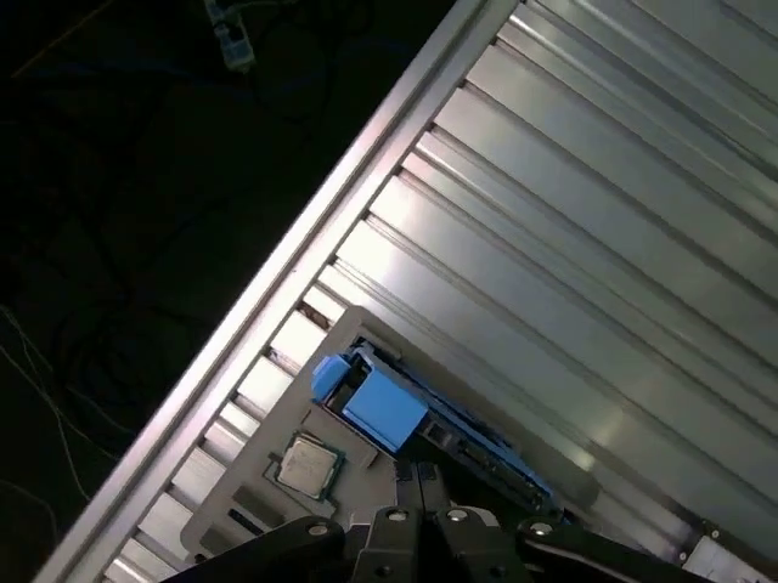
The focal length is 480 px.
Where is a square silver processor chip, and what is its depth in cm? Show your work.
Pixel: (309, 464)
Edge pixels: (283, 455), (332, 478)
Size in the image = sqrt((332 - 283)**2 + (478 - 455)**2) = 54 px
True size ~ 3.6 cm
Depth = focal length * true size / size in the image = 480 * 3.6 / 54 = 32.0 cm
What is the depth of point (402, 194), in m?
0.345
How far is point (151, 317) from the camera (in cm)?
115.3
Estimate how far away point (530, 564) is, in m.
0.104
